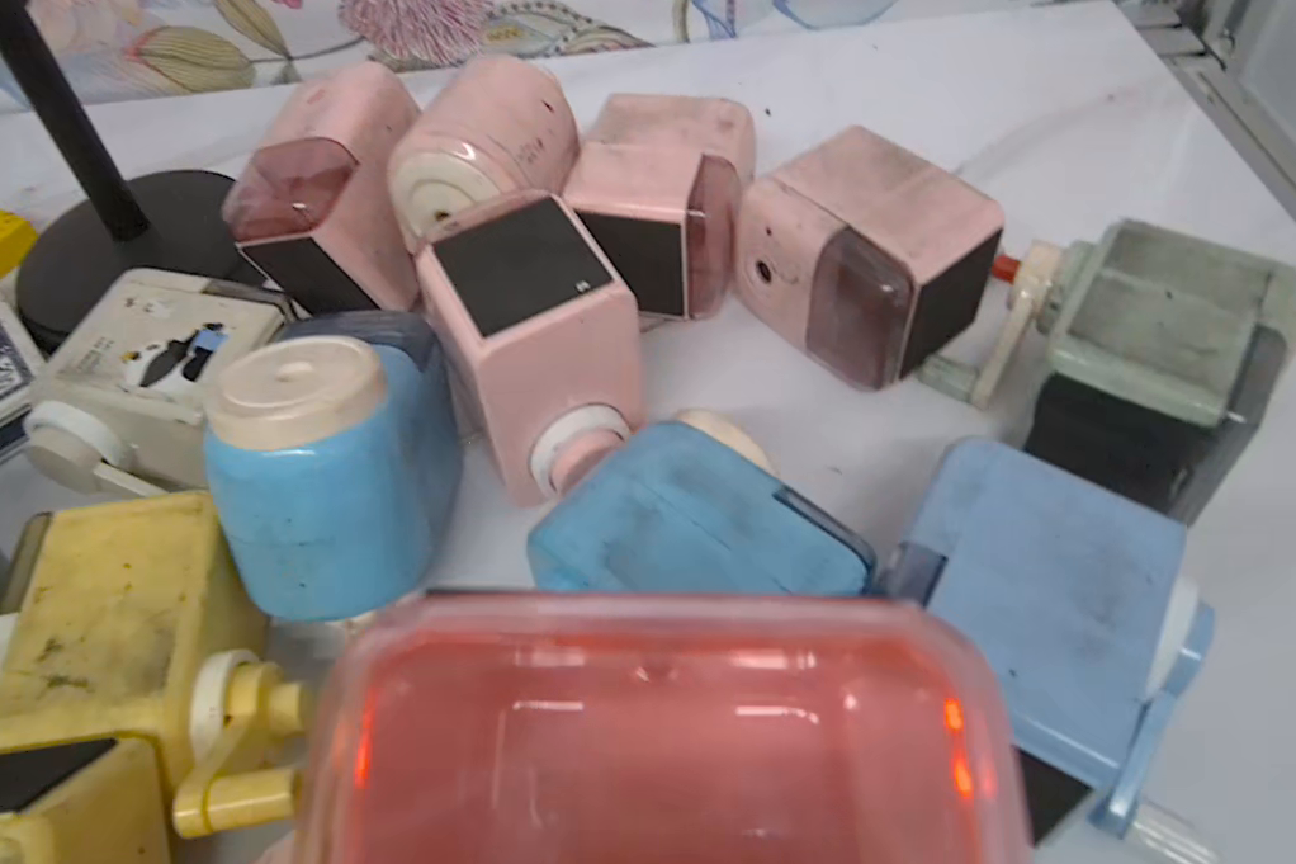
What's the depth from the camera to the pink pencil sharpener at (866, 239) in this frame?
28.7 centimetres
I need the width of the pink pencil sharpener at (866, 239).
9.1 centimetres
